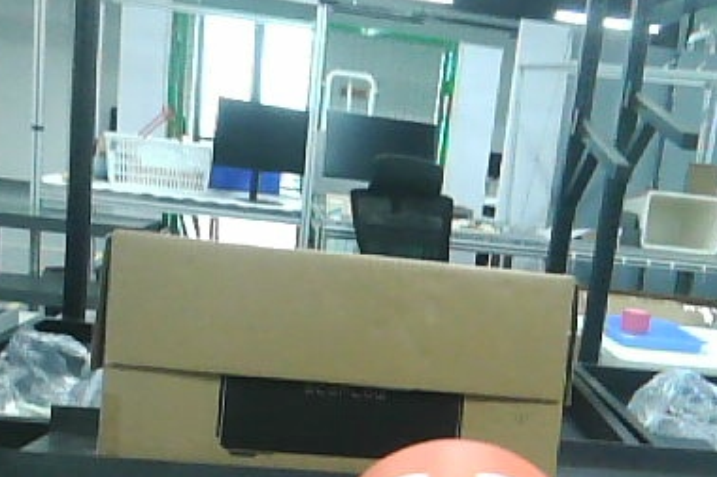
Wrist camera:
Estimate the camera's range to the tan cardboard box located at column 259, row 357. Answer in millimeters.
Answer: 898
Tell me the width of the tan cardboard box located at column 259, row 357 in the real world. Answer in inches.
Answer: 8.4
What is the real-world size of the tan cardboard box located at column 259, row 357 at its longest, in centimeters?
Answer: 44.8
